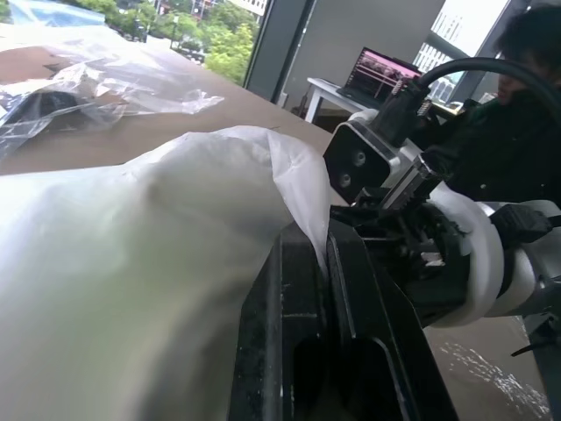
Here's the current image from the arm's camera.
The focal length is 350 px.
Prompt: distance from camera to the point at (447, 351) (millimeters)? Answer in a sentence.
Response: From where the picture was taken, the point at (447, 351) is about 265 mm away.

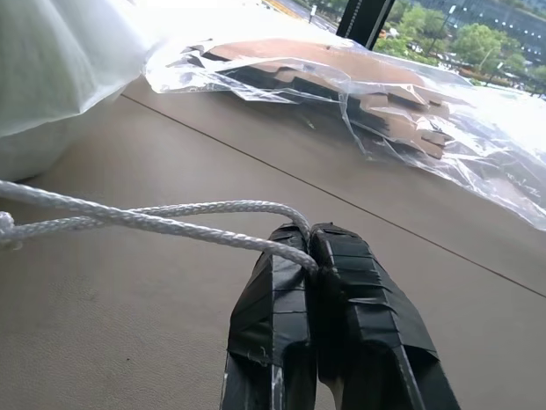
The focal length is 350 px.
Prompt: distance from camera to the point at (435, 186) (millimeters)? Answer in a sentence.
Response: From where the picture was taken, the point at (435, 186) is about 267 mm away.

